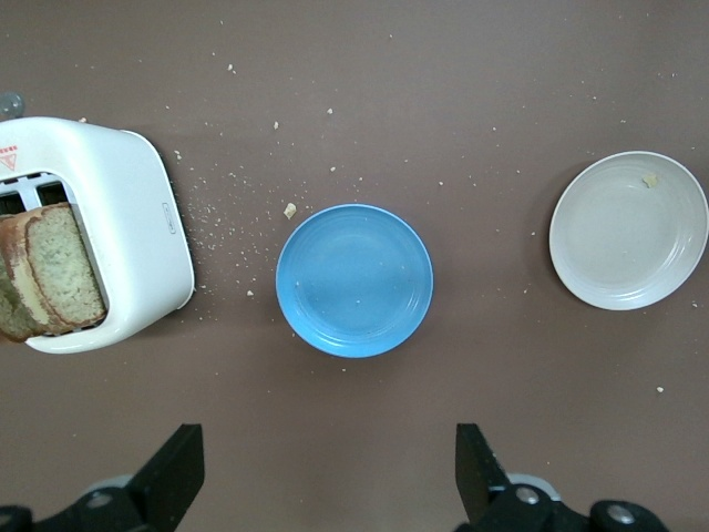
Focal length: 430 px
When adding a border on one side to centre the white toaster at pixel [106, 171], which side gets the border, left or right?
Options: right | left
left

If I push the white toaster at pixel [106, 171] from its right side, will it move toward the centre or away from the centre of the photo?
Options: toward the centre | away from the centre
away from the centre

